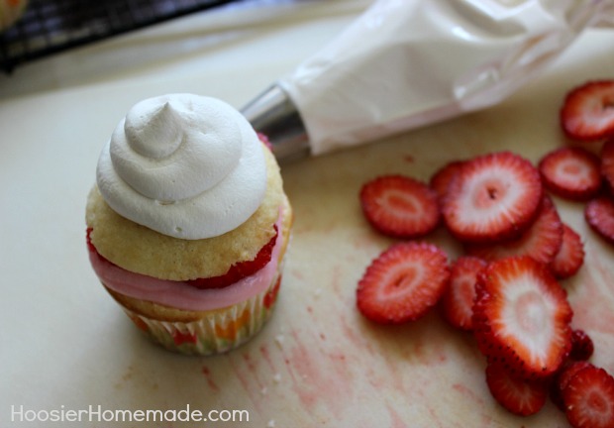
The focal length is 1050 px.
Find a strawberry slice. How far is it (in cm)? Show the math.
Location: (522, 317)
Edge pixels: (502, 259), (543, 375)
Apparent size = sqrt((543 - 502)**2 + (375 - 259)**2) = 123 px
Actual size ~ 4.2 cm
Distance from the camera = focal length * actual size / apparent size = 1050 * 4.2 / 123 = 35.9 cm
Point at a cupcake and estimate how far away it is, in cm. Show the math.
Location: (188, 223)
Edge pixels: (170, 94), (208, 354)
Apparent size = sqrt((208 - 170)**2 + (354 - 94)**2) = 263 px
Actual size ~ 8.4 cm
Distance from the camera = focal length * actual size / apparent size = 1050 * 8.4 / 263 = 33.5 cm
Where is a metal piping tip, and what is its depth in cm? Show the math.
Location: (278, 123)
Edge pixels: (260, 94), (301, 158)
Apparent size = sqrt((301 - 260)**2 + (158 - 94)**2) = 76 px
Actual size ~ 3.0 cm
Distance from the camera = focal length * actual size / apparent size = 1050 * 3.0 / 76 = 41.4 cm
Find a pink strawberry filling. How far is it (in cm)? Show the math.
Location: (183, 288)
Edge pixels: (104, 282), (270, 284)
Apparent size = sqrt((270 - 104)**2 + (284 - 282)**2) = 166 px
Actual size ~ 5.4 cm
Distance from the camera = focal length * actual size / apparent size = 1050 * 5.4 / 166 = 34.2 cm
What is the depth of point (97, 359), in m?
0.37
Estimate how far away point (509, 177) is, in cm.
39.7
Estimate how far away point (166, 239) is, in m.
0.33
